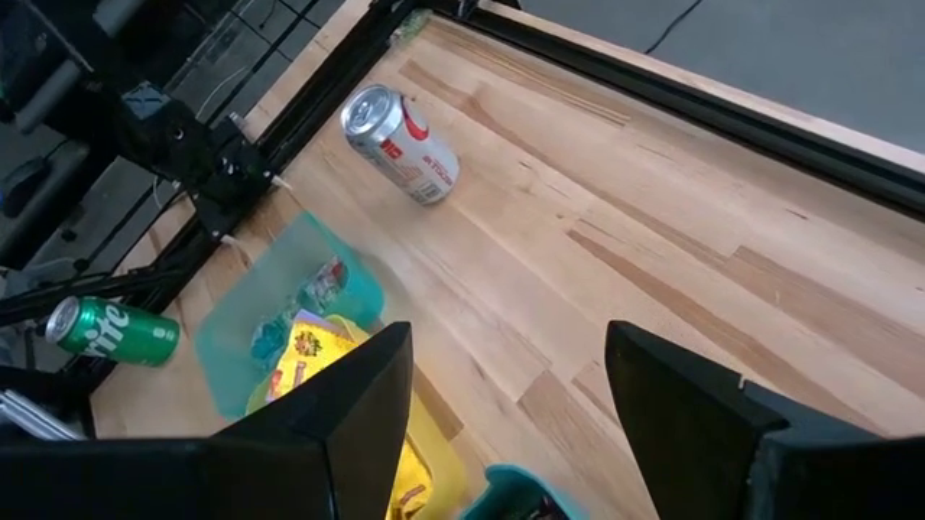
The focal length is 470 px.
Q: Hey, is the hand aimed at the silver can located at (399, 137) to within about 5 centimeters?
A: nope
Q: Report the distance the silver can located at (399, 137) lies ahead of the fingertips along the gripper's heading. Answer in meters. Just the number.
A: 0.33
